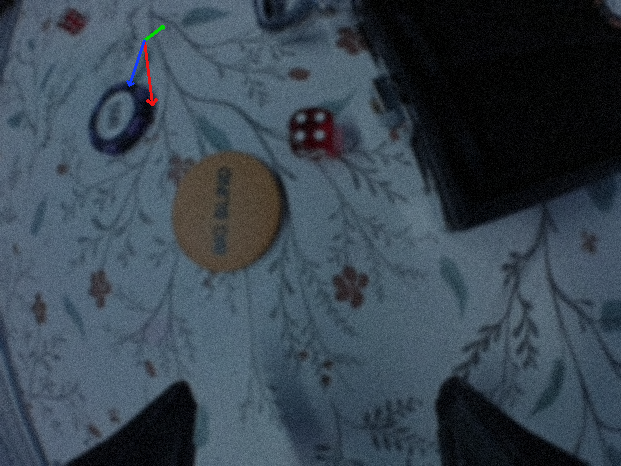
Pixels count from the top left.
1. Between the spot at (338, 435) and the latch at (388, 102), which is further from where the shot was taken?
The spot at (338, 435).
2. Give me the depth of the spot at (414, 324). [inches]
Approx. 4.5 inches.
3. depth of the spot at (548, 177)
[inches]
Approx. 3.2 inches.
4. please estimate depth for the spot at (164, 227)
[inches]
Approx. 5.4 inches.
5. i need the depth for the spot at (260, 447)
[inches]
Approx. 4.7 inches.
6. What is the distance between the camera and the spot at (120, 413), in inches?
Approx. 5.3 inches.
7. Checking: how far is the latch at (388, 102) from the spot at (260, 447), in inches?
Approx. 5.6 inches.
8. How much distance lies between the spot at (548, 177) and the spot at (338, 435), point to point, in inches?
Approx. 4.7 inches.
